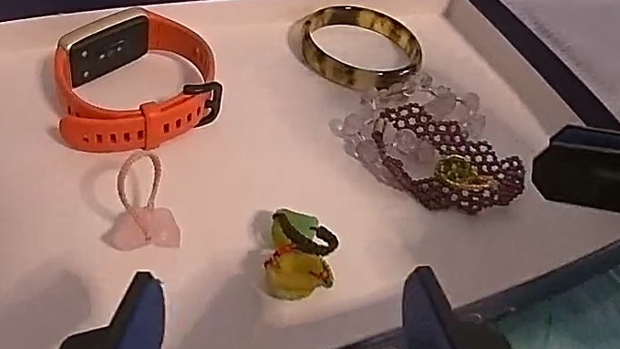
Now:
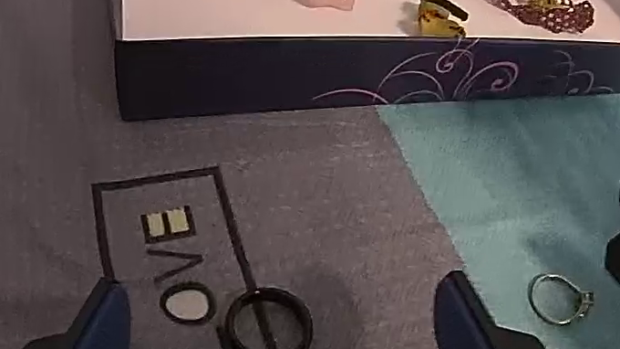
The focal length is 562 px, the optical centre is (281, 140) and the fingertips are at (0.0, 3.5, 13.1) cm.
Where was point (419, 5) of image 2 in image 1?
[272, 230]
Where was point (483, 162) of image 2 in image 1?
out of view
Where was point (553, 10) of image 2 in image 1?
[469, 183]
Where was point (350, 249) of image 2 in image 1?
out of view
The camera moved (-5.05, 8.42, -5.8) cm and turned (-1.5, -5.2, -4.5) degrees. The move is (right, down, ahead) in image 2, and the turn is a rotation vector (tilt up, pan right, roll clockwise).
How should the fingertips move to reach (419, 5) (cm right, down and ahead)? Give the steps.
Match in image 1: (272, 230)
Lens distortion: small
With the camera's turn undone = (272, 230) rotated by (1.5, 5.2, 4.5) degrees = (317, 216)
Shift in y = 216 - 5 = 211 px
Pixels from centre = 216 - 140 = 76 px
Depth = (focal length · move down - pixels from centre · move ahead) / shift = (562 · 8.42 - 76 · (-5.8)) / 211 = (4732.04 - (-440.8)) / 211 = 5172.84 / 211 = 24.5 cm
Right of the camera ≈ 6.3 cm
Down from the camera ≈ -6.1 cm
Offset = (right, down, depth) - fingertips = (6.3, -6.1, 24.5) - (0.0, 3.5, 13.1) = (6.3, -9.6, 11.4) cm
Between the fingers? no
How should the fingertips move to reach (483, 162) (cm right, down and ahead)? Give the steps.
Match in image 1: out of view, so can't triangulate
Depth ≈ 19.1 cm
Right of the camera ≈ 7.2 cm
Down from the camera ≈ 0.8 cm
Offset = (right, down, depth) - fingertips = (7.2, 0.8, 19.1) - (0.0, 3.5, 13.1) = (7.2, -2.7, 6.0) cm
Between the fingers? no
